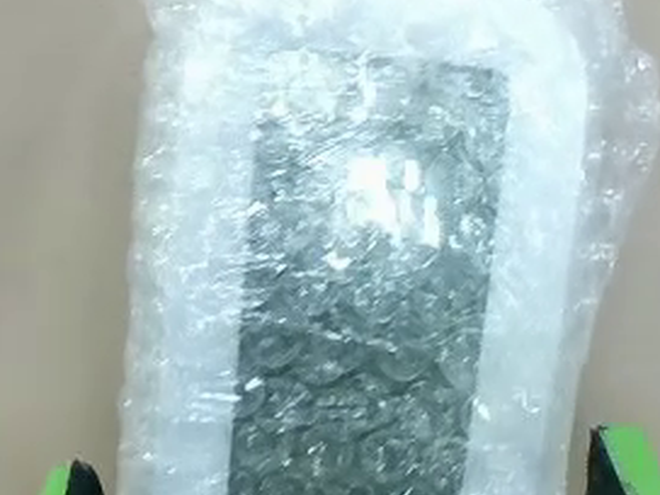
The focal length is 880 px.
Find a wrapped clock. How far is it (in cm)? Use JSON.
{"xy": [372, 355], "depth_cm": 14.4}
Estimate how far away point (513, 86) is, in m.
0.14
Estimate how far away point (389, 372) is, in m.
0.14
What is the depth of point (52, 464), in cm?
19.8
